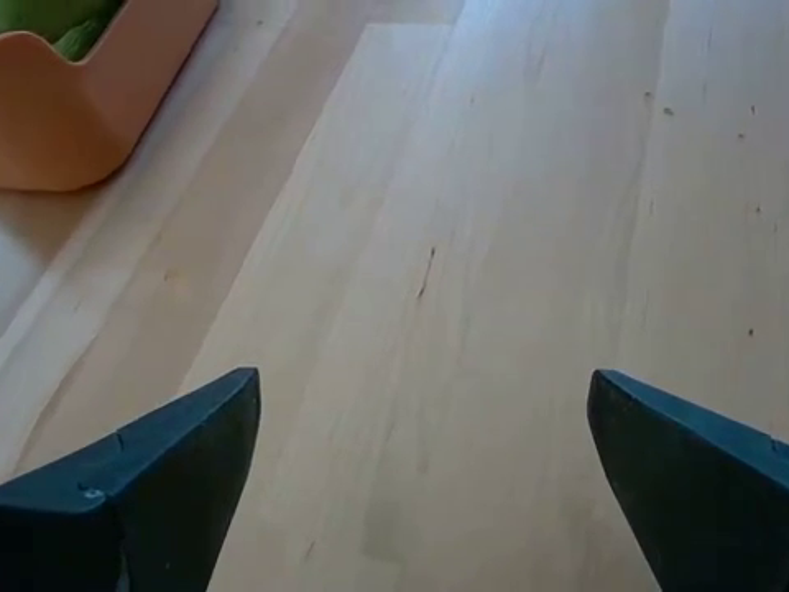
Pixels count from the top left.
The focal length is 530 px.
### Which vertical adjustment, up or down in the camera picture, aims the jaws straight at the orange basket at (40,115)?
Up.

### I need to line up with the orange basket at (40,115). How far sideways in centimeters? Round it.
15 centimetres to the left.

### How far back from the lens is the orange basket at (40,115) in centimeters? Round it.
21 centimetres.

